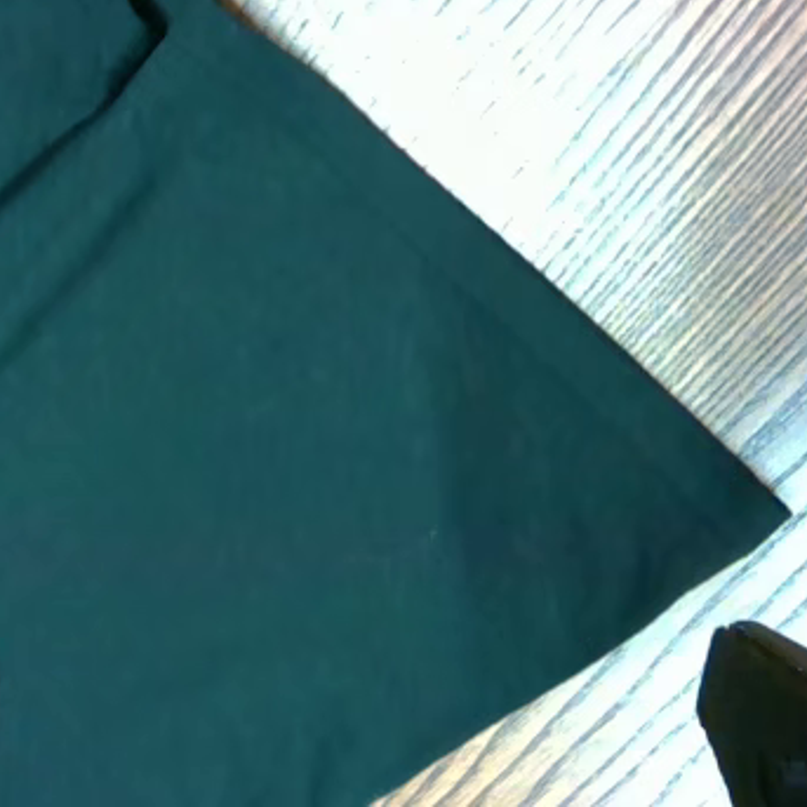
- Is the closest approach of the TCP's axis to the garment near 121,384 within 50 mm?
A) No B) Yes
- A
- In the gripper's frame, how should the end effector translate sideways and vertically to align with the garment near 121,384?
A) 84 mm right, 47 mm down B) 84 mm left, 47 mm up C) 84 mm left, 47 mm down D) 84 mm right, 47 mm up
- C
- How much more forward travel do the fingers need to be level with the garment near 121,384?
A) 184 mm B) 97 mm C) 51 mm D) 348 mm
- A
